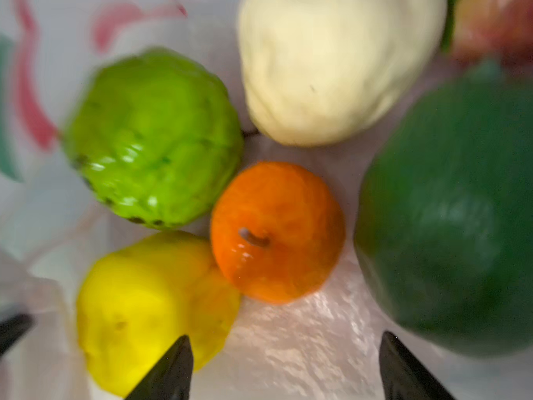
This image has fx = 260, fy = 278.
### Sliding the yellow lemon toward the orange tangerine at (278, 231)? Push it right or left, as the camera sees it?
right

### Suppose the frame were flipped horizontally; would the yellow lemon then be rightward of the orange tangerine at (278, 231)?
yes

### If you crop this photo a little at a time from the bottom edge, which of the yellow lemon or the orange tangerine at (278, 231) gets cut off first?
the yellow lemon

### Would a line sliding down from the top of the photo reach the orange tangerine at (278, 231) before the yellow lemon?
yes

